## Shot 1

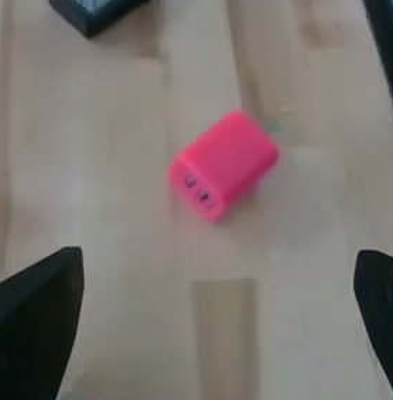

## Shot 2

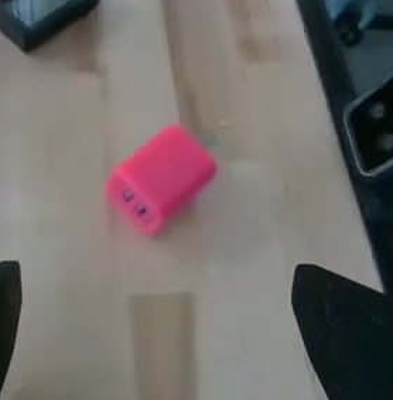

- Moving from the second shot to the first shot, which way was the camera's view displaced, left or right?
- Left
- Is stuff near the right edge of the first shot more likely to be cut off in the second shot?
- No
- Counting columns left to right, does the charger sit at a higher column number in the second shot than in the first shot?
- No
